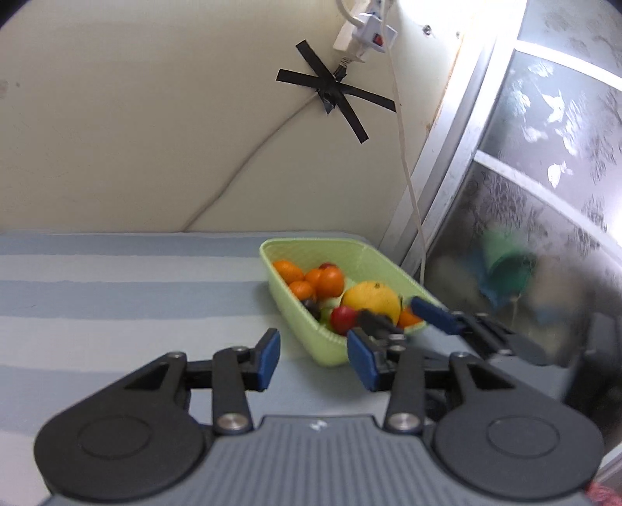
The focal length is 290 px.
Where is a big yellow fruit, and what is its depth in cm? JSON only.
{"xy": [370, 299], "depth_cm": 28.5}
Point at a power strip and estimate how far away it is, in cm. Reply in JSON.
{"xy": [364, 31], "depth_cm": 27.8}
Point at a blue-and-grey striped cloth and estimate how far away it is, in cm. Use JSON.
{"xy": [117, 295], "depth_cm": 24.7}
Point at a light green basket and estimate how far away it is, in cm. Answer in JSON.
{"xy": [331, 351], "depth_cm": 23.9}
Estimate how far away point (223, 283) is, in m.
0.324
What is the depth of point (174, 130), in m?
0.315
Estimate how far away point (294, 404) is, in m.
0.218
